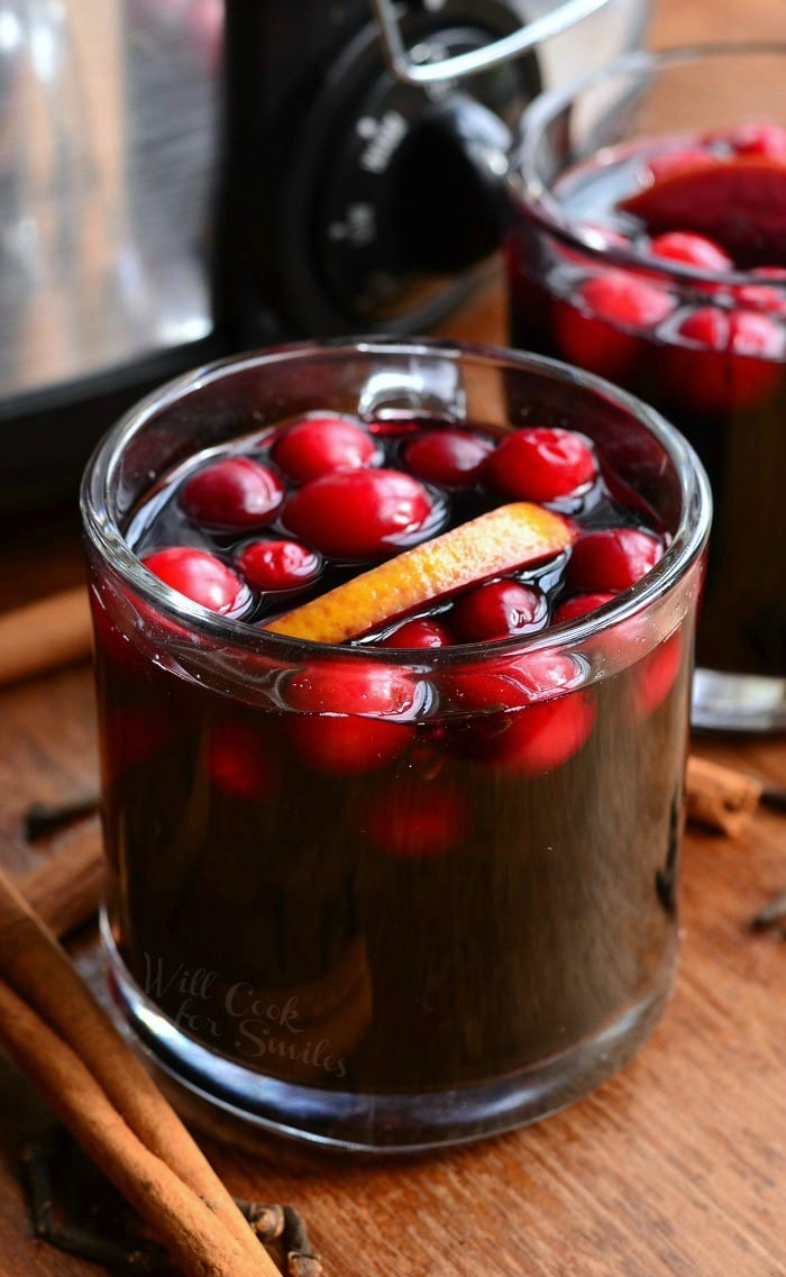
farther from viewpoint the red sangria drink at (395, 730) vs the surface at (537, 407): The surface at (537, 407)
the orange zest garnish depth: 33.5 cm
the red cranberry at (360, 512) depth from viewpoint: 34.7 cm
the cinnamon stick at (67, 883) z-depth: 38.1 cm
